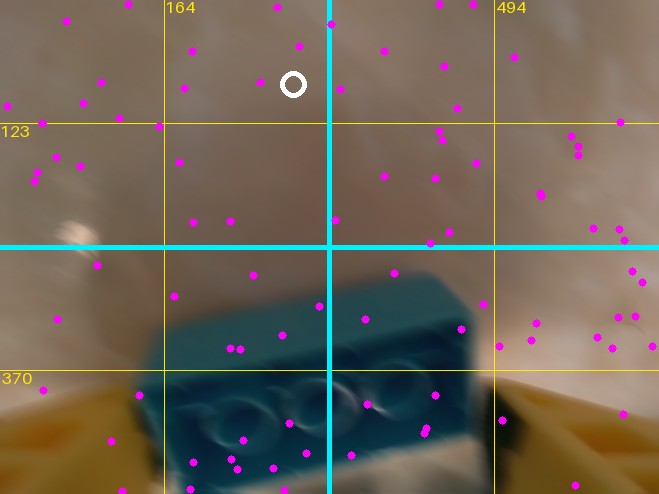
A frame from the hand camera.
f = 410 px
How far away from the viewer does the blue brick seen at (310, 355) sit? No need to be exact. ~8 centimeters
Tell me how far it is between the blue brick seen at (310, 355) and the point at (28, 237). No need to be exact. ~6 centimeters
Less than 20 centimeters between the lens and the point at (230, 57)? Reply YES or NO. YES
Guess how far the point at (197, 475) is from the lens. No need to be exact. ~8 centimeters
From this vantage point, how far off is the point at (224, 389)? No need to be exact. ~8 centimeters
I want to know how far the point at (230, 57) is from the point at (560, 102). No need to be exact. ~7 centimeters
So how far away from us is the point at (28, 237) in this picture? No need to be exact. ~8 centimeters
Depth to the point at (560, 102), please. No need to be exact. ~9 centimeters
